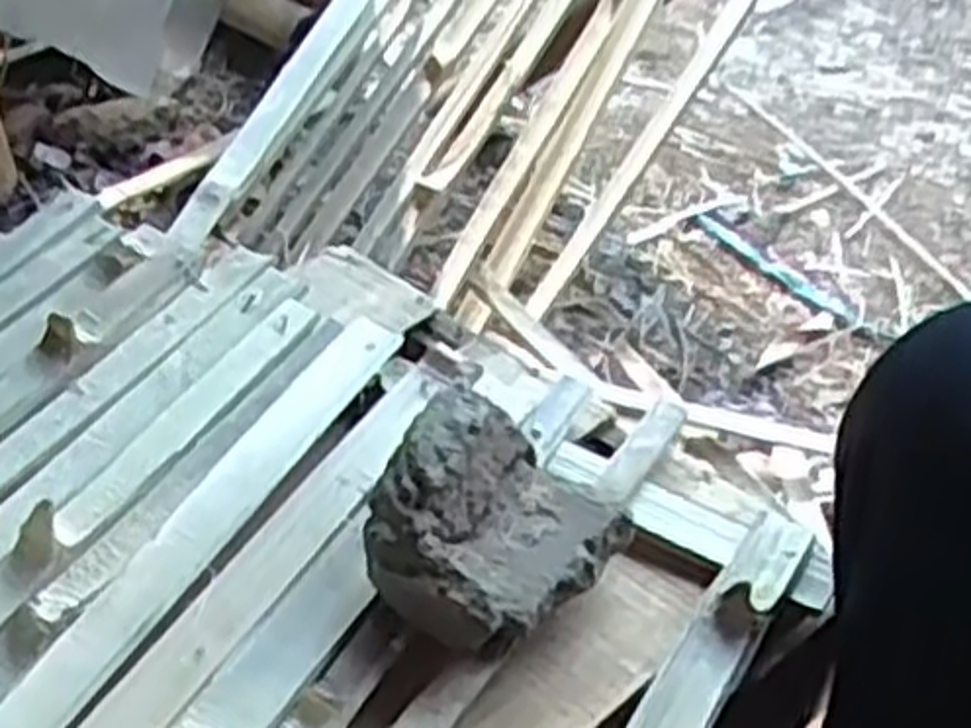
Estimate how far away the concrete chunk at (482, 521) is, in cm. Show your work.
Edge pixels: (405, 432), (588, 590)
True size ≈ 10.1 cm
Size in the image = √((588 - 405)² + (590 - 432)²) = 242 px
Focal length ≈ 1310 px
Distance from the camera = focal length · true size / size in the image = 1310 · 10.1 / 242 = 54.7 cm
